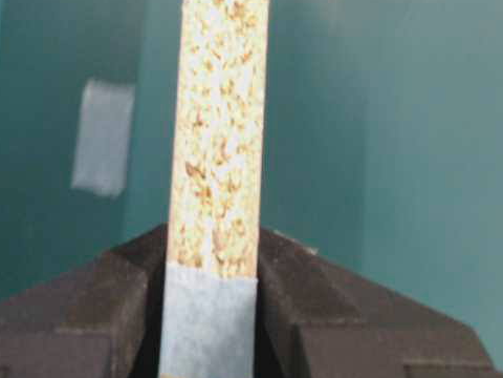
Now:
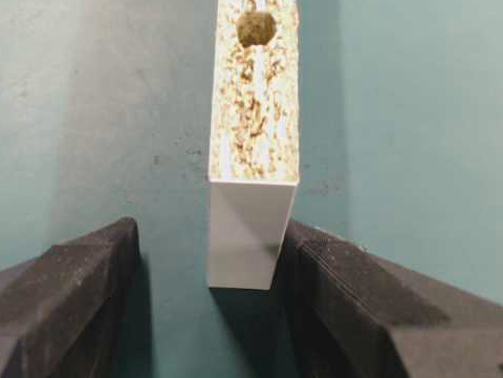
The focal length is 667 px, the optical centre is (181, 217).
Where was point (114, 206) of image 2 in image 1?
out of view
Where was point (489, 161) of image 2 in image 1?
out of view
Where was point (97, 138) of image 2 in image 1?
out of view
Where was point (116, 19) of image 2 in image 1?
out of view
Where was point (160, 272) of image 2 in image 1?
out of view
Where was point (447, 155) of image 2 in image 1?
out of view
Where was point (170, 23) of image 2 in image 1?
out of view
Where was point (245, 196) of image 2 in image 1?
out of view
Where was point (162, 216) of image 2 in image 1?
out of view
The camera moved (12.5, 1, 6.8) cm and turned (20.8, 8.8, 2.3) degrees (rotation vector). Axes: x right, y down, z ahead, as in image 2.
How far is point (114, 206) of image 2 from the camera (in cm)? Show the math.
Same point in image 1: out of view, so can't triangulate
Estimated depth ≈ 16.8 cm
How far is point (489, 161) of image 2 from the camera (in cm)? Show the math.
Same point in image 1: out of view, so can't triangulate
Estimated depth ≈ 17.3 cm
